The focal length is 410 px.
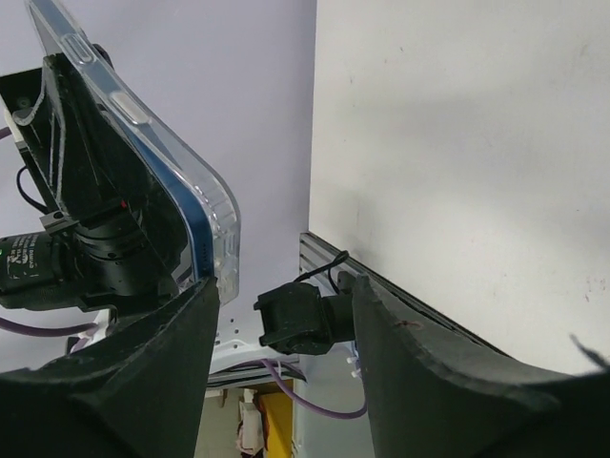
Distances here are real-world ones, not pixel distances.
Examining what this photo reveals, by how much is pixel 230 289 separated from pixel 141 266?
0.163 meters

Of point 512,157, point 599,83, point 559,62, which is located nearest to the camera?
point 599,83

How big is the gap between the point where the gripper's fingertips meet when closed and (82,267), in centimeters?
21.0

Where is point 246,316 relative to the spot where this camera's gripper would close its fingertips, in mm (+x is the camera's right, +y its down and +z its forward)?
(-67, 89, 361)

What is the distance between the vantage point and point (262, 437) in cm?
273.7

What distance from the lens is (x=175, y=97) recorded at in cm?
71.0

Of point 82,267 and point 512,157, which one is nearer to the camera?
point 82,267

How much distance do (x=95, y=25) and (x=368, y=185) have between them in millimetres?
515

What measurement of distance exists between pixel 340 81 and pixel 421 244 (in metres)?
0.318

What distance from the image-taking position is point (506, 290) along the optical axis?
337mm

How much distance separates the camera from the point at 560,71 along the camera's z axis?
0.288 m

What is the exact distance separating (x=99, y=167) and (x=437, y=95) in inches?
13.02

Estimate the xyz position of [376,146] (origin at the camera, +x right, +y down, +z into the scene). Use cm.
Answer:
(9.2, -10.6, 53.4)

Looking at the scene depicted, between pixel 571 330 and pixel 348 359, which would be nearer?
pixel 571 330

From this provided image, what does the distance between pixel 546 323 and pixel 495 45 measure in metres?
0.224

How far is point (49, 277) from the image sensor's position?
0.916ft

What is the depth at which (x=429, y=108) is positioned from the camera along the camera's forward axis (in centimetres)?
42.8

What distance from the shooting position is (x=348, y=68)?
60.6 cm

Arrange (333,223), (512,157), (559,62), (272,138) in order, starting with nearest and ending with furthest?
1. (559,62)
2. (512,157)
3. (333,223)
4. (272,138)

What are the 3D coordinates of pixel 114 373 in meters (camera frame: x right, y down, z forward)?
(-0.030, 0.023, 0.064)

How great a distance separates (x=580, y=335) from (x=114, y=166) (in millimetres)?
309

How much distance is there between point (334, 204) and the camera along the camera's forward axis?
670 millimetres

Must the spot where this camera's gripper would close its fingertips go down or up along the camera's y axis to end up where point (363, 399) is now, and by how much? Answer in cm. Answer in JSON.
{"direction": "down", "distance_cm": 22.3}

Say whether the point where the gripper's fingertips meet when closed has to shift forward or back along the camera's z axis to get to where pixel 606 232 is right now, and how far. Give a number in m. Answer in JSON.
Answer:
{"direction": "forward", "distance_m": 0.112}

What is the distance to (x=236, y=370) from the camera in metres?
0.830

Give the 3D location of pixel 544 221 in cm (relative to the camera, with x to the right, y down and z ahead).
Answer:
(17.3, -0.5, 30.2)

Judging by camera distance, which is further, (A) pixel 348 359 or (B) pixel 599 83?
(A) pixel 348 359
